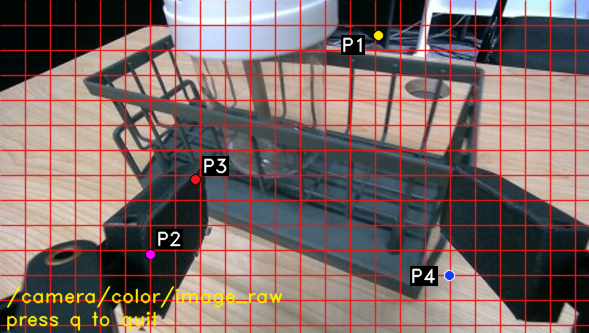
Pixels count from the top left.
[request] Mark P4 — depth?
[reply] Mark P4 lies at roughly 18.7 cm from the camera.
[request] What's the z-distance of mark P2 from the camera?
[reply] Mark P2 sits 6.4 cm from the camera.
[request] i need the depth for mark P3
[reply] Along the camera's viewing axis, mark P3 is 8.5 cm out.
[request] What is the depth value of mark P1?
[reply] Mark P1 appears at a camera distance of 155.1 cm.
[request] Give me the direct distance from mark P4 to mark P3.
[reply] A string stretched from mark P4 to mark P3 would measure 17.4 cm.
